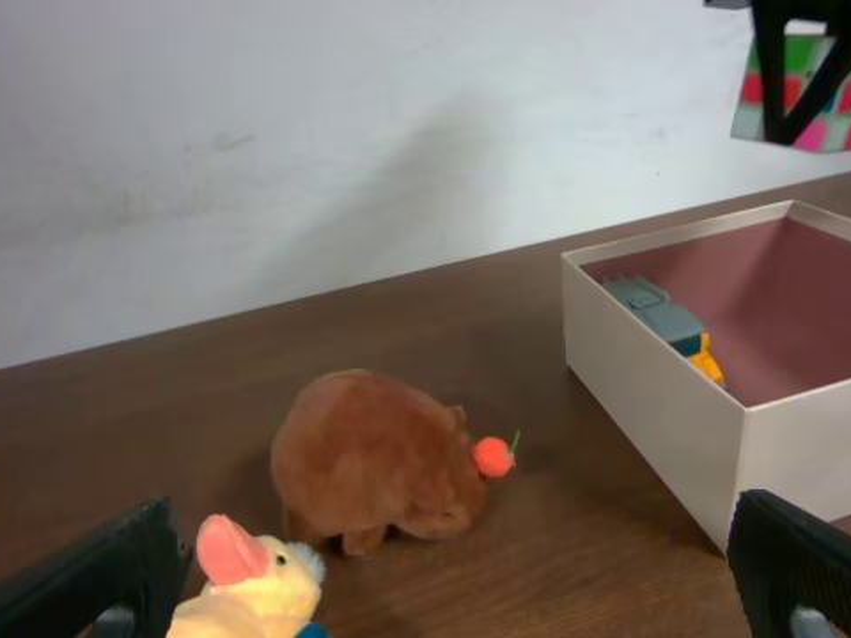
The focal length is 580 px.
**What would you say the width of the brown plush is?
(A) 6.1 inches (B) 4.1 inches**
B

